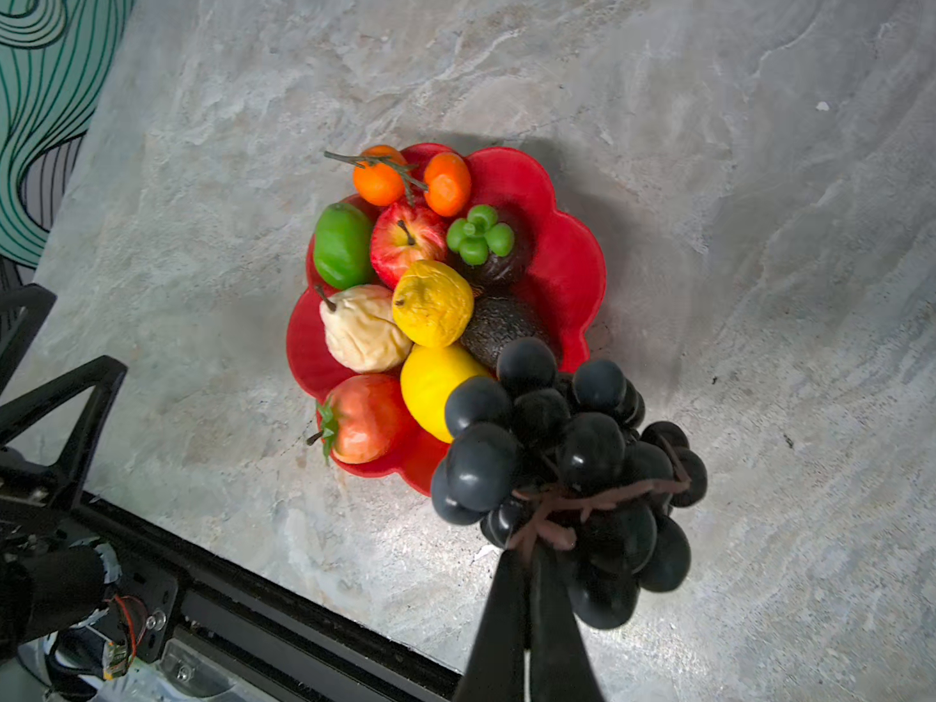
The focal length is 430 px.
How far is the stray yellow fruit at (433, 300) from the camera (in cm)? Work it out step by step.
Physical size ≈ 5.1 cm
Edge pixels: (413, 340), (451, 268)
Size in the image = sqrt((451 - 413)^2 + (340 - 268)^2) = 81 px
Distance from the camera = focal length * physical size / size in the image = 430 * 5.1 / 81 = 27.1 cm
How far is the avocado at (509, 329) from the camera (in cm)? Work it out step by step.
Physical size ≈ 6.0 cm
Edge pixels: (460, 337), (542, 324)
Size in the image = sqrt((542 - 460)^2 + (337 - 324)^2) = 83 px
Distance from the camera = focal length * physical size / size in the image = 430 * 6.0 / 83 = 31.1 cm
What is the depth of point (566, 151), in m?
0.374
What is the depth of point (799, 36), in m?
0.343
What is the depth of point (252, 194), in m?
0.453
